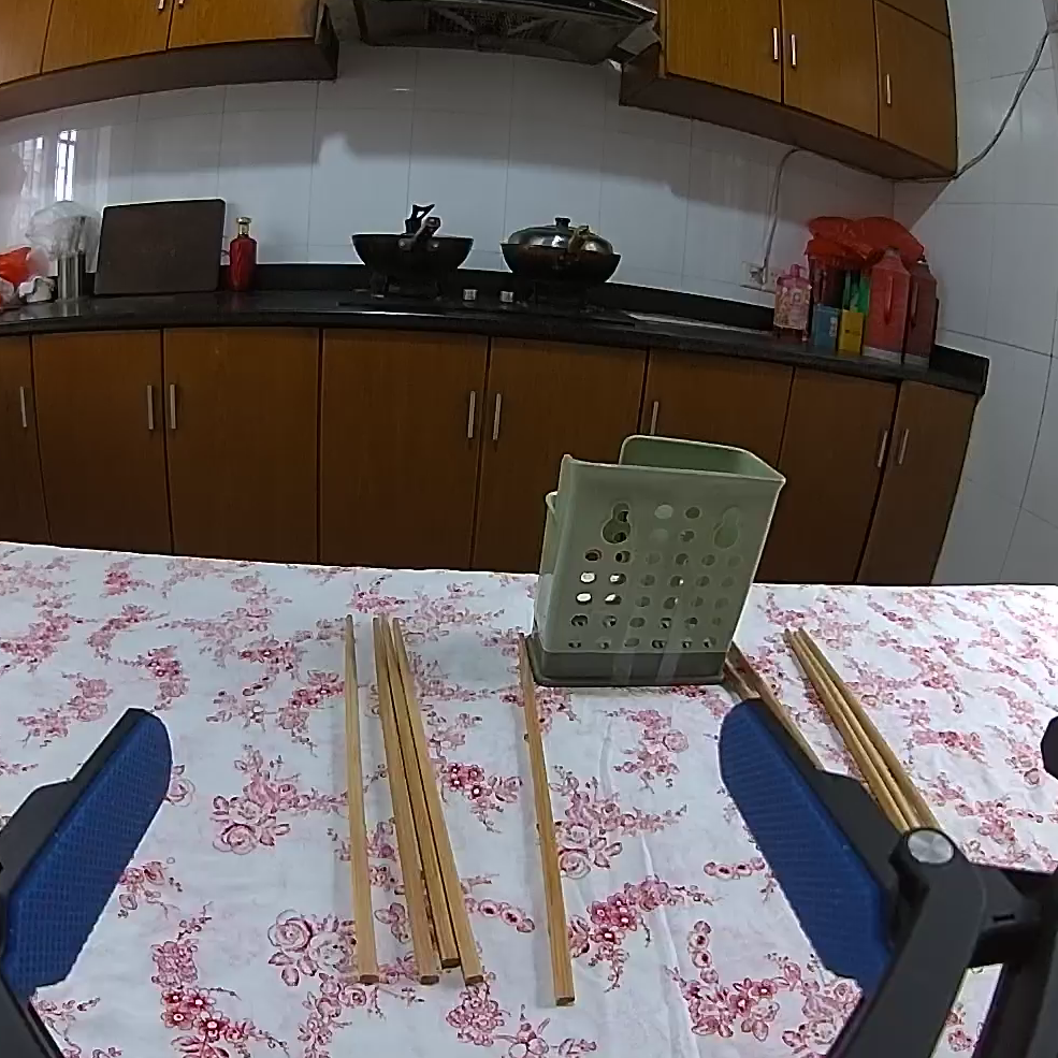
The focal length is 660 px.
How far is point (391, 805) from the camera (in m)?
0.297
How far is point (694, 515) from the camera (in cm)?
35.9
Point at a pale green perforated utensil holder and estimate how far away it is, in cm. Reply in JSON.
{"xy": [653, 576], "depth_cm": 37.5}
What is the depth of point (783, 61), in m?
1.389
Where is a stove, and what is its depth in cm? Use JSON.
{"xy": [481, 296], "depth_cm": 164.6}
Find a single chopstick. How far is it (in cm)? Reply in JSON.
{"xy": [546, 823], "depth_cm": 28.7}
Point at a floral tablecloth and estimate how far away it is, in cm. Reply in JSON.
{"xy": [17, 683], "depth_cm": 33.6}
